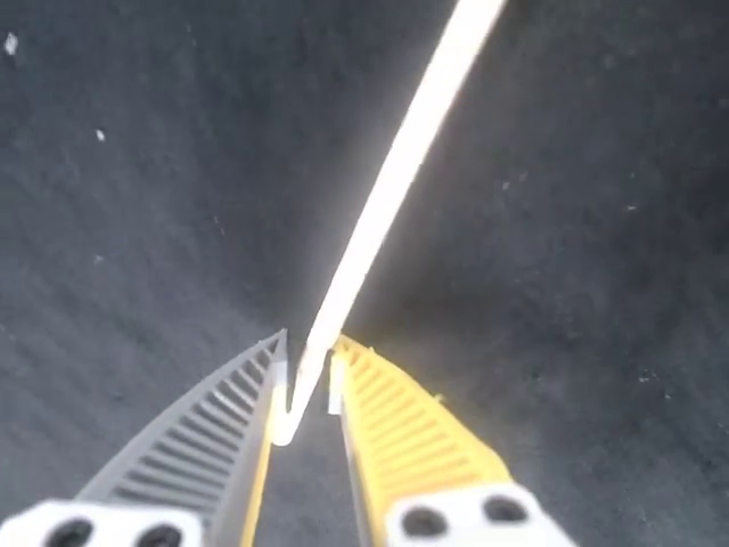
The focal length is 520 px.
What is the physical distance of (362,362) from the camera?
115 millimetres

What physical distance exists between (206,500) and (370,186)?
0.235 feet

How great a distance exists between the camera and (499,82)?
105 mm

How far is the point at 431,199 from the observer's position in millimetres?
116

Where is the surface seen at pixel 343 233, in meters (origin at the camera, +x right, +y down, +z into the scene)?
(-0.002, -0.008, 0.123)

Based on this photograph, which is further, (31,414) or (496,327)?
(31,414)

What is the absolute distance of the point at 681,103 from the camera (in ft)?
0.334

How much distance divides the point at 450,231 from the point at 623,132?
40 mm

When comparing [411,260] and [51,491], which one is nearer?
[411,260]

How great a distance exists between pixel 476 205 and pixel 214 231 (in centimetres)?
6.3

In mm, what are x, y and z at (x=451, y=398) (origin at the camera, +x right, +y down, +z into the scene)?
(26, 34, 133)

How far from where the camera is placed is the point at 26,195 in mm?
133

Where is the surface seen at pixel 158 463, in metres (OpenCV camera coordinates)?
(-0.031, 0.032, 0.084)

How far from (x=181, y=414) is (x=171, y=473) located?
0.52 inches

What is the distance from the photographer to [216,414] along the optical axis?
0.319ft

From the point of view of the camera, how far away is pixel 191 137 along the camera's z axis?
0.396 feet

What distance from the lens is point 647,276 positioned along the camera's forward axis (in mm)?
115

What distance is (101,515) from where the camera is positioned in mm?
70

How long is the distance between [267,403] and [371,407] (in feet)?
0.070

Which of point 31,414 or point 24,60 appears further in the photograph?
point 31,414

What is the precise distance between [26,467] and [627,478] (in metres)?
0.180
